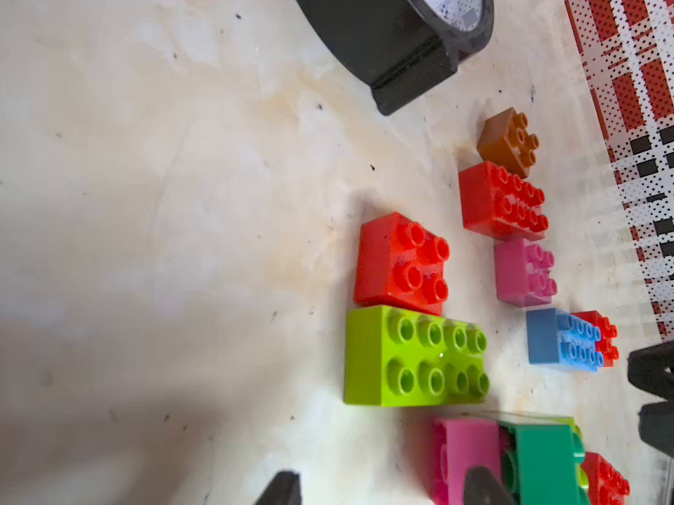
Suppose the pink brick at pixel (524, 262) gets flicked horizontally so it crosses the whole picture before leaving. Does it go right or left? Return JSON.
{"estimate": "left"}
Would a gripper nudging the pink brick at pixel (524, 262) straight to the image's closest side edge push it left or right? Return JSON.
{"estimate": "right"}
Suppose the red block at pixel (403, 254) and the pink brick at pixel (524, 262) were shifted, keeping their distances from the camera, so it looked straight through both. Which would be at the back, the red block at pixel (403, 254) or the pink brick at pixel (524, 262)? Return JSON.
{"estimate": "the pink brick"}
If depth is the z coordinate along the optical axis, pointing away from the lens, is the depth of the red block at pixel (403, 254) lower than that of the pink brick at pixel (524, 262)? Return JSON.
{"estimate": "yes"}
